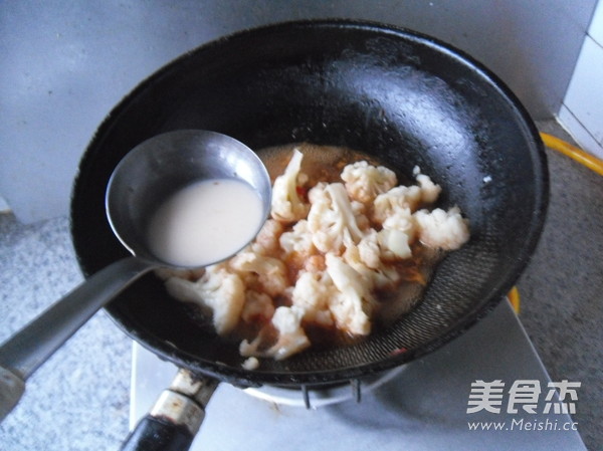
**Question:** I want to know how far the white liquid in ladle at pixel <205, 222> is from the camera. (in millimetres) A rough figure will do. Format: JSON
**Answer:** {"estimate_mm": 537}

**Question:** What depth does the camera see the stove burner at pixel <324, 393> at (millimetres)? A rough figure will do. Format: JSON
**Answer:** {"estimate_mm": 524}

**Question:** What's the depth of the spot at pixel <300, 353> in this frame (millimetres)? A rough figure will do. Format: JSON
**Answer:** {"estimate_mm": 507}

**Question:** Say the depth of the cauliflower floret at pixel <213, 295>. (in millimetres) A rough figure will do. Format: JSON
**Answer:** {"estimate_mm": 524}

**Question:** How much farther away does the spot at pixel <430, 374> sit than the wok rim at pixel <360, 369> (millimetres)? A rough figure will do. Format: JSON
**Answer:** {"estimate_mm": 94}

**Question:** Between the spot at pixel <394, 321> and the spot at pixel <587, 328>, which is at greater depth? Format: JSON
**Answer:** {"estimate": "spot at pixel <587, 328>"}

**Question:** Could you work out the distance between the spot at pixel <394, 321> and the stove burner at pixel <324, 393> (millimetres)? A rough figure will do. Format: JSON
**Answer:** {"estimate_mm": 65}

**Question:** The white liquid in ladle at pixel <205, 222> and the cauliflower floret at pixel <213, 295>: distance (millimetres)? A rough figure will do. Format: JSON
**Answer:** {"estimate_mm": 50}

